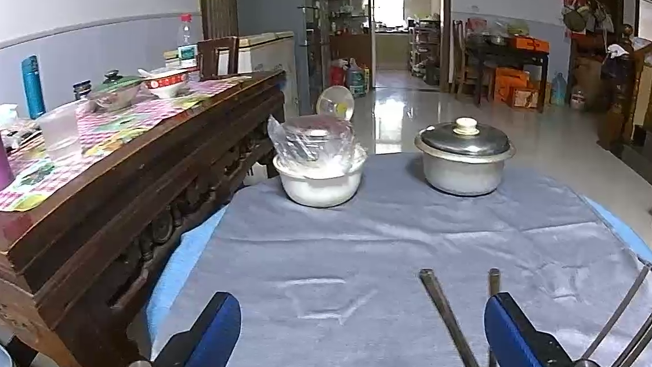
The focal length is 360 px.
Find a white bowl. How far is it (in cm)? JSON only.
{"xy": [310, 191], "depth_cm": 66.4}
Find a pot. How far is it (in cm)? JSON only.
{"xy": [464, 155], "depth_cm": 67.3}
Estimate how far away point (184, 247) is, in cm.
55.6
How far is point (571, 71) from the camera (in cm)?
427.3
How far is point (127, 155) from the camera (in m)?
0.422
